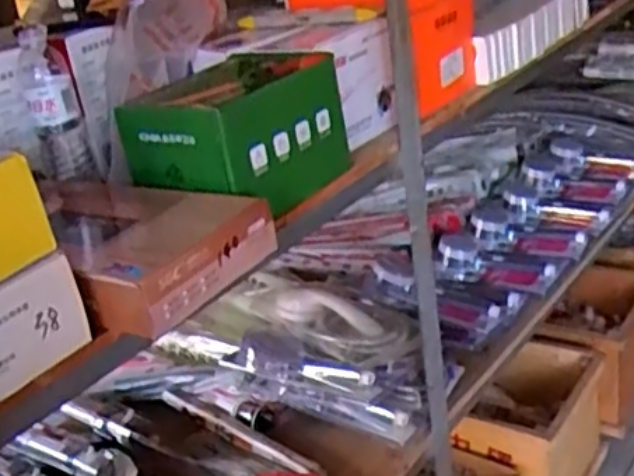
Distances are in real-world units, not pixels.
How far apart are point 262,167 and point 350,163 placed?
0.19 meters

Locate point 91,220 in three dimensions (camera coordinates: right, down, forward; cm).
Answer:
(-29.0, -2.2, 105.9)

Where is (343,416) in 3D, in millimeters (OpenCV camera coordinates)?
(42, 279, 1300)

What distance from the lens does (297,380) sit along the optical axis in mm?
1297

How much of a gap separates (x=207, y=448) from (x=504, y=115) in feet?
4.80

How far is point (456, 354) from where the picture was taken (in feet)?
4.61

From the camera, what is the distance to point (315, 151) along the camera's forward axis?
0.96 m

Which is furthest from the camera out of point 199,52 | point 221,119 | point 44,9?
point 44,9

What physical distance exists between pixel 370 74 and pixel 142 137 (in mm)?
341

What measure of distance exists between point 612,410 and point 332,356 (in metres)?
0.88

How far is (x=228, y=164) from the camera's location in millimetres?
861

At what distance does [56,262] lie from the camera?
681mm

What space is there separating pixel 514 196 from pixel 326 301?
0.82m

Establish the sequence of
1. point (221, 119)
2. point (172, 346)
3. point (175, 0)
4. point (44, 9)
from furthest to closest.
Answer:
point (172, 346)
point (44, 9)
point (175, 0)
point (221, 119)

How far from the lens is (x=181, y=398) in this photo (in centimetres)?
139.0

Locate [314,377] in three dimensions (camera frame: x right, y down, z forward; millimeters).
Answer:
(-4, 214, 1274)

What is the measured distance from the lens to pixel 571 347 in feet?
5.98

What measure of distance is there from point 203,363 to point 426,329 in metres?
0.44

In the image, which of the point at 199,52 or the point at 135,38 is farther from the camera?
the point at 199,52

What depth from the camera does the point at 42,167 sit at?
106.8 cm

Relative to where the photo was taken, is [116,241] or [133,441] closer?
[116,241]

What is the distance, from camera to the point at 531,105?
96.75 inches

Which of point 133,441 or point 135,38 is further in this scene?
point 133,441
